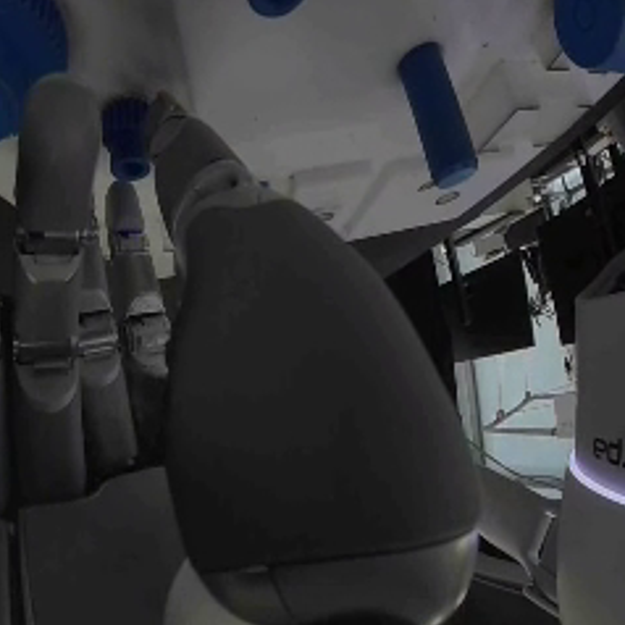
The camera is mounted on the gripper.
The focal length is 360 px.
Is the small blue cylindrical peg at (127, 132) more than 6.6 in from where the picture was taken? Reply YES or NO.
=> NO.
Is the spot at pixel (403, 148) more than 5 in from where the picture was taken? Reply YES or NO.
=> YES.
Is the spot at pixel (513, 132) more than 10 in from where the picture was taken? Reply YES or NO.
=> NO.
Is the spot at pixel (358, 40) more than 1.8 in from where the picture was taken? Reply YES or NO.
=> YES.
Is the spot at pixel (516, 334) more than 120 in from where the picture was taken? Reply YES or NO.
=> NO.
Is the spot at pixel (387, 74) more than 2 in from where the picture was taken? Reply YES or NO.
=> YES.
